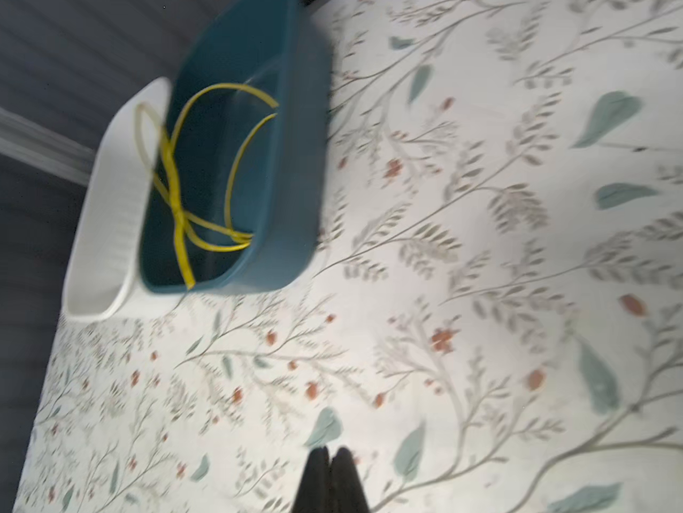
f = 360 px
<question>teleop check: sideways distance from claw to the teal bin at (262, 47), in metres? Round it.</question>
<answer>0.06 metres to the left</answer>
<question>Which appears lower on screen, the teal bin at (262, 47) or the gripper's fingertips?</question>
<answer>The gripper's fingertips</answer>
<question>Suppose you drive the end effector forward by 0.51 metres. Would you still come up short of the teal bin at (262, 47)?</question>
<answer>No</answer>
